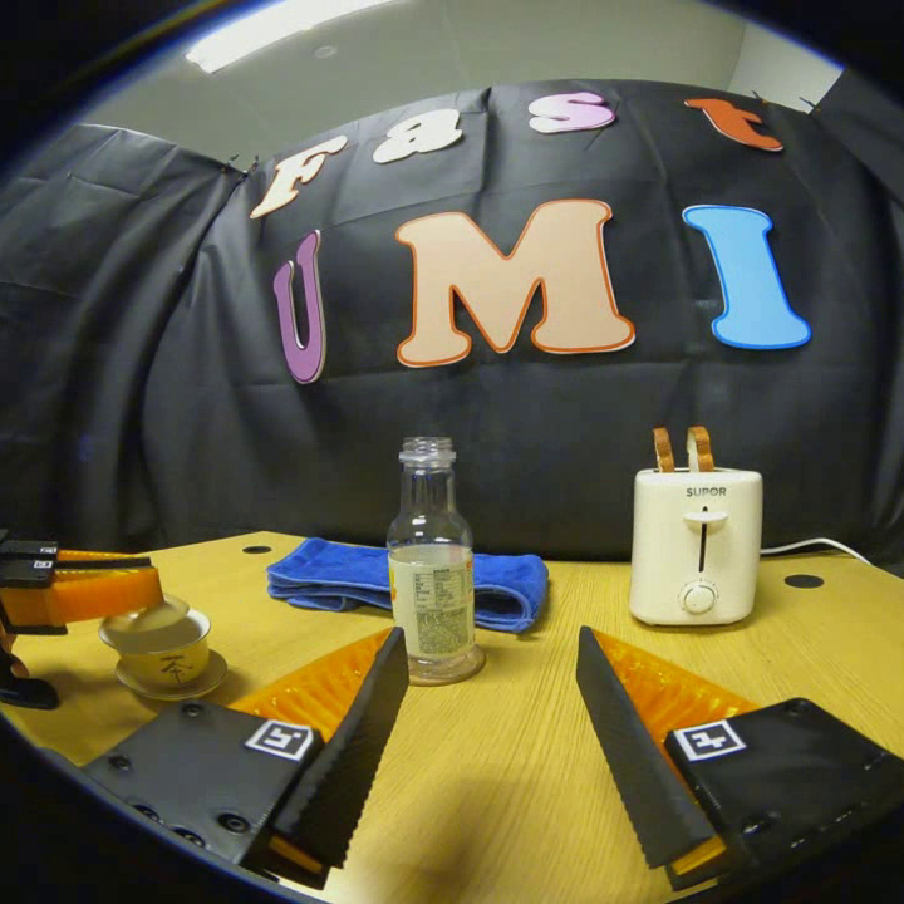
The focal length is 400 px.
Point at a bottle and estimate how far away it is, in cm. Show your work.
Location: (430, 531)
Edge pixels: (388, 565), (472, 555)
Span in pixels = sqrt((472 - 388)^2 + (565 - 555)^2) = 85 px
Physical span ≈ 5.8 cm
Distance = focal length * physical span / span in pixels = 400 * 5.8 / 85 = 27.3 cm
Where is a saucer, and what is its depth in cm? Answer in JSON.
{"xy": [212, 679], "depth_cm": 18.4}
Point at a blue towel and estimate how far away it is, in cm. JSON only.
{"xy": [329, 575], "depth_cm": 39.3}
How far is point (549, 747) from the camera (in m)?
0.176
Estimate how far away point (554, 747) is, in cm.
17.5
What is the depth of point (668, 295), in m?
0.514
